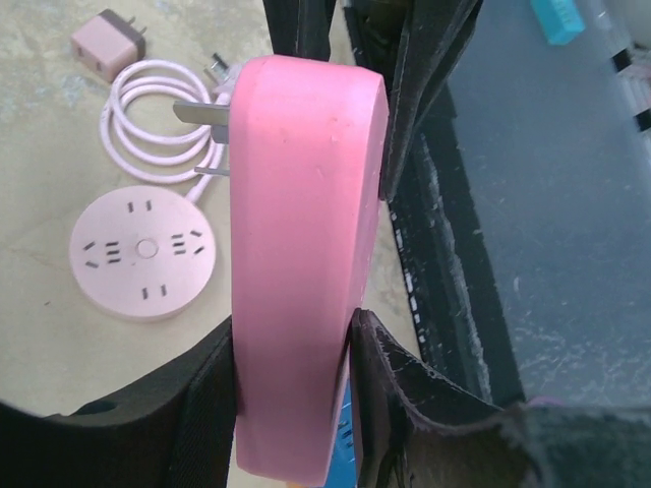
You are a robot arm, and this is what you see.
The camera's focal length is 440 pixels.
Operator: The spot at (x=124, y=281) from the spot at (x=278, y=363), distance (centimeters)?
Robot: 22.2 centimeters
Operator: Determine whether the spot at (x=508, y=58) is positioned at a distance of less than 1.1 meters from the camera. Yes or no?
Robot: yes
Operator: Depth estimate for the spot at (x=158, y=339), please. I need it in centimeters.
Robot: 33.2 centimeters
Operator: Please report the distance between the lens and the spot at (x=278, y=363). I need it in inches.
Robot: 4.9 inches
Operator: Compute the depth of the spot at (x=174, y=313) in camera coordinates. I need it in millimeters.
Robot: 331 millimeters
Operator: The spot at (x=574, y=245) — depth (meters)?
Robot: 0.552 meters
